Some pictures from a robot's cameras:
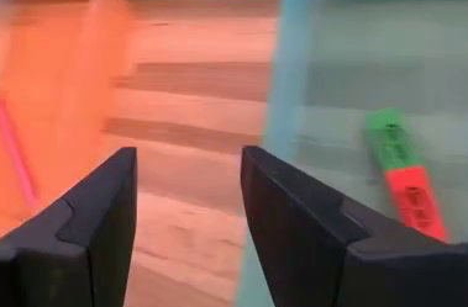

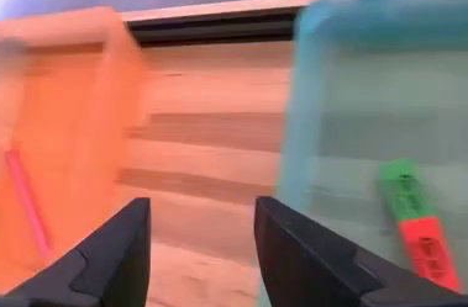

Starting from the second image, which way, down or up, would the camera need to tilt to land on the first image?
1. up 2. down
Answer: 2.
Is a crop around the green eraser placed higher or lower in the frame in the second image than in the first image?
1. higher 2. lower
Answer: 2.
